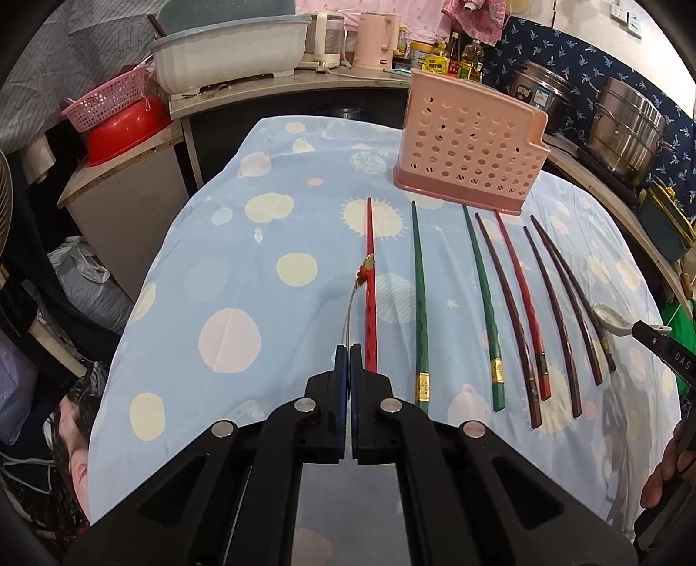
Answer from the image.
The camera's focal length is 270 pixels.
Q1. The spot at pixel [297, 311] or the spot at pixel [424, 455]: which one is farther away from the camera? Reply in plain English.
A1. Between the spot at pixel [297, 311] and the spot at pixel [424, 455], the object deeper in the scene is the spot at pixel [297, 311].

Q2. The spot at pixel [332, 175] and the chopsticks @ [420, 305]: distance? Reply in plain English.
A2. The Euclidean distance from the spot at pixel [332, 175] to the chopsticks @ [420, 305] measures 20.1 cm.

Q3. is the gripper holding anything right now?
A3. yes, it has a thin, pale stick-like object with a reddish-brown tip between its jaws.

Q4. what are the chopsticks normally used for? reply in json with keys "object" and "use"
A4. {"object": "chopsticks", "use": "picking up and eating food"}

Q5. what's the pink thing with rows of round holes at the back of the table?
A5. it's a plastic basket.

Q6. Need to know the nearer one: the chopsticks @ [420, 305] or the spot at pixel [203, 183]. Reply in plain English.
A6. Comparing how far the chopsticks @ [420, 305] and the spot at pixel [203, 183] are from the camera, the nearer is the chopsticks @ [420, 305].

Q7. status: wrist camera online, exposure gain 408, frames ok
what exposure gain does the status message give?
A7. the exposure gain is 408.

